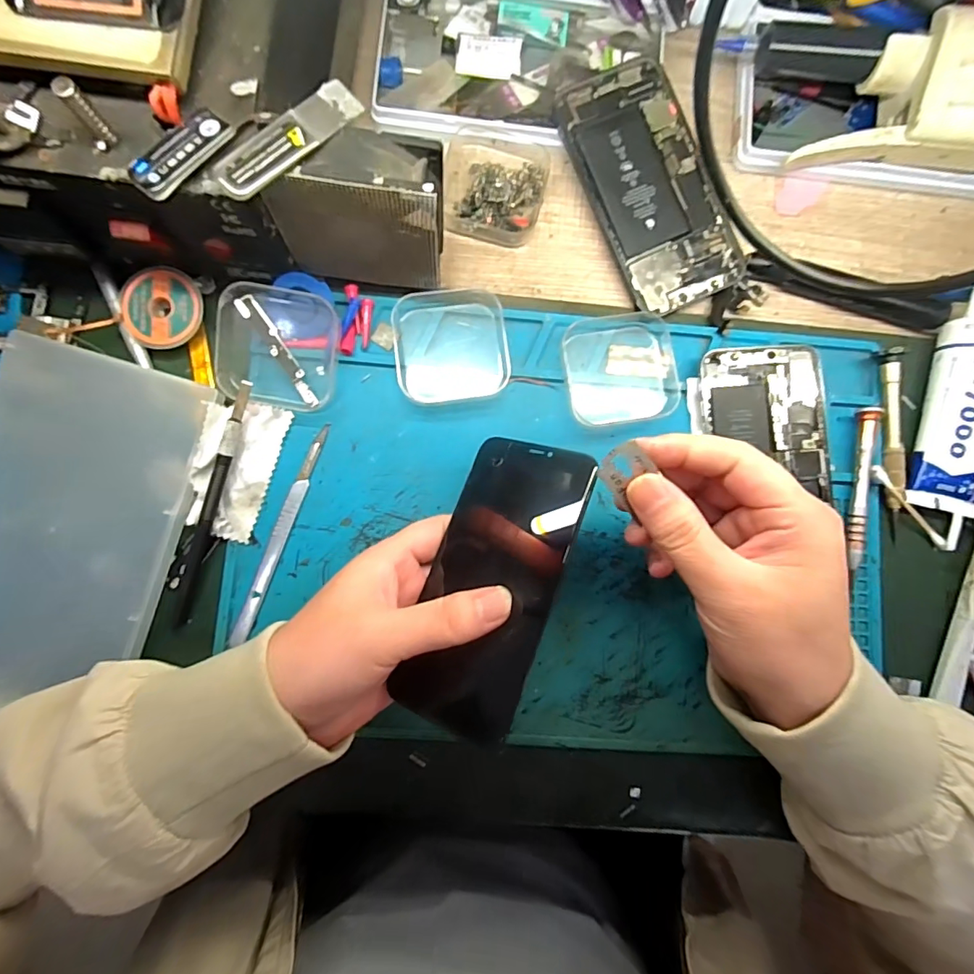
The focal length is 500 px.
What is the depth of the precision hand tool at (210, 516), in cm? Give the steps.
Opposite edges: (246, 381), (176, 628)
Physical span parallel to the image plane ≈ 13.9 cm
Apparent span = sqrt((246 - 176)^2 + (628 - 381)^2) = 257 px
Distance from the camera = focal length * physical span / apparent span = 500 * 13.9 / 257 = 27.0 cm
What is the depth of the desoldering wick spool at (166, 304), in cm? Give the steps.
Opposite edges: (119, 308), (203, 308)
Physical span parallel to the image plane ≈ 4.8 cm
Apparent span = 203 - 119 = 84 px
Distance from the camera = focal length * physical span / apparent span = 500 * 4.8 / 84 = 28.6 cm
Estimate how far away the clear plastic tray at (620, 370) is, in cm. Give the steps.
Opposite edges: (563, 370), (677, 370)
Physical span parallel to the image plane ≈ 6.7 cm
Apparent span = 677 - 563 = 114 px
Distance from the camera = focal length * physical span / apparent span = 500 * 6.7 / 114 = 29.4 cm
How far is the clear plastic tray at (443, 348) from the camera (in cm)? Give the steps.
Opposite edges: (393, 348), (509, 348)
Physical span parallel to the image plane ≈ 6.7 cm
Apparent span = 509 - 393 = 116 px
Distance from the camera = focal length * physical span / apparent span = 500 * 6.7 / 116 = 28.9 cm
